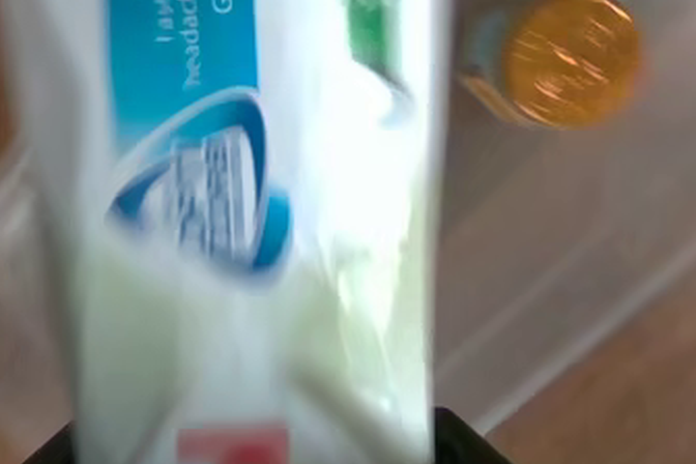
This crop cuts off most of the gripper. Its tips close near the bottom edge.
Question: How far must the arm move sideways so the gripper is aligned with the orange disc seen at (x=570, y=56)? In m, please. Round it.
Answer: right: 0.09 m

Question: To get the orange disc seen at (x=570, y=56) straight ahead of the gripper, up or down in its camera view?
Answer: up

Question: What is the forward (approach-axis) distance from the jaw tips to the orange disc seen at (x=570, y=56)? In m, please. Round it.
Answer: roughly 0.12 m

